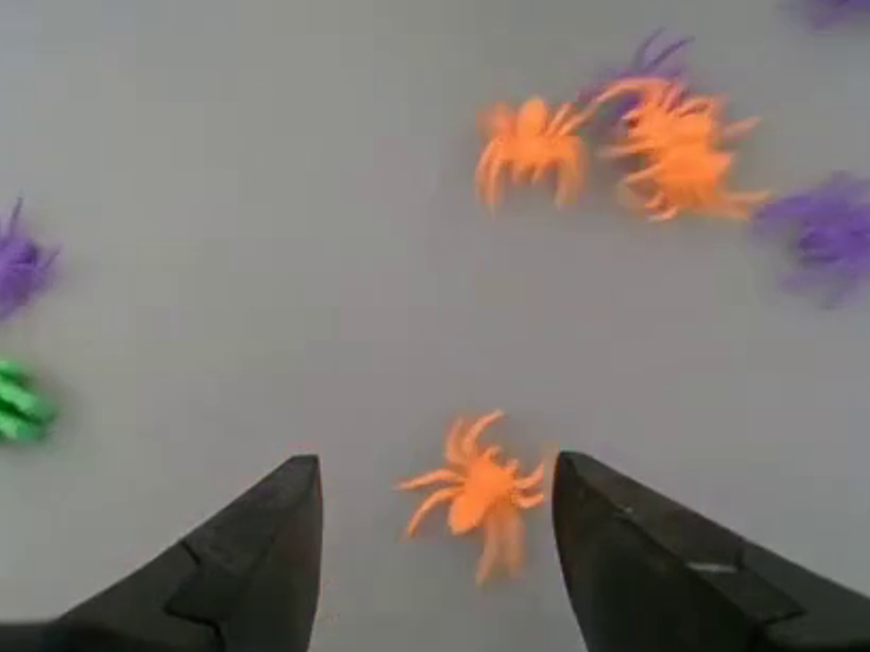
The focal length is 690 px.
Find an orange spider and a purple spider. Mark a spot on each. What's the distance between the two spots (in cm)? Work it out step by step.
Orange spider: pixel (673, 130), depth: about 15.6 cm
Purple spider: pixel (847, 247), depth: about 14.7 cm
Gap in the image plane: about 4.4 cm
Depth gap = 15.6 - 14.7 = 0.9 cm
Straight-line distance = sqrt(gap in the image plane^2 + depth gap^2) = sqrt(4.4^2 + 0.9^2) = 4.5 cm
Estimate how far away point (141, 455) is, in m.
0.154
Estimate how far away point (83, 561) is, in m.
0.149
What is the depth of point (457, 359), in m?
0.151
